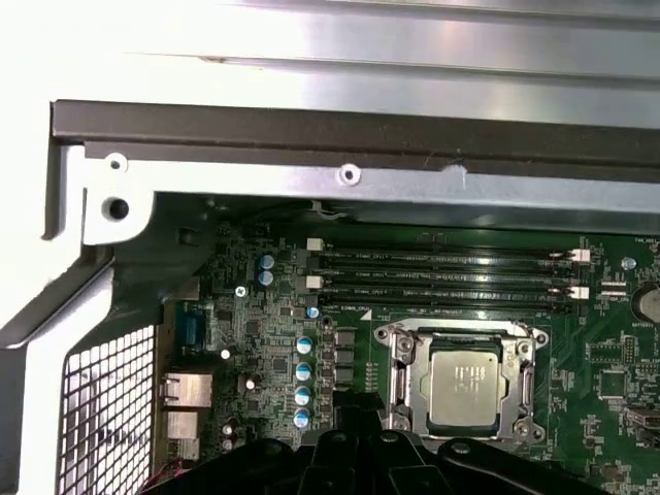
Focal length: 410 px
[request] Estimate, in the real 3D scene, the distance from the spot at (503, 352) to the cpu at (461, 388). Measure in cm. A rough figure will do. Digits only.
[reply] 3
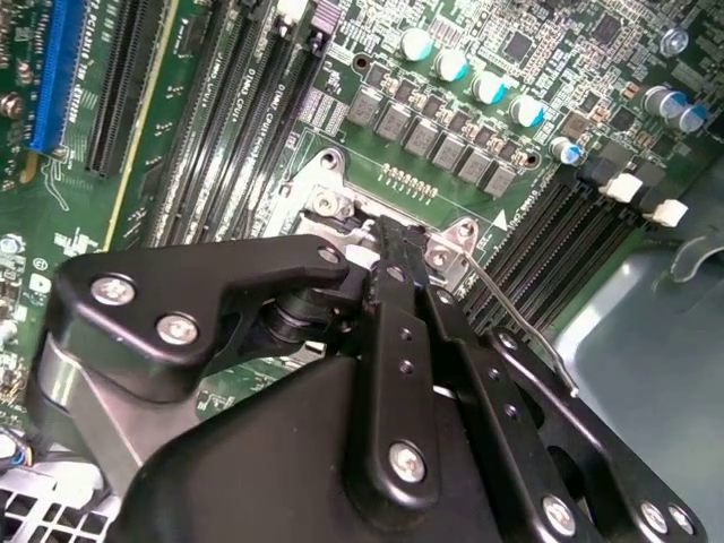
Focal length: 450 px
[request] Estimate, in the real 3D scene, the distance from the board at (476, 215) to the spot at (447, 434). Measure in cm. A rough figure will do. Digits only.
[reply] 10
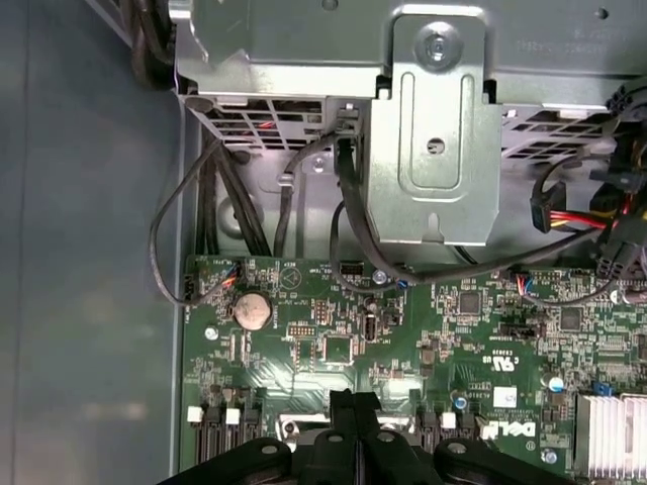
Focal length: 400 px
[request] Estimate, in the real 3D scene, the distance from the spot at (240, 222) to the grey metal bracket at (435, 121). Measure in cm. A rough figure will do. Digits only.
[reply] 13
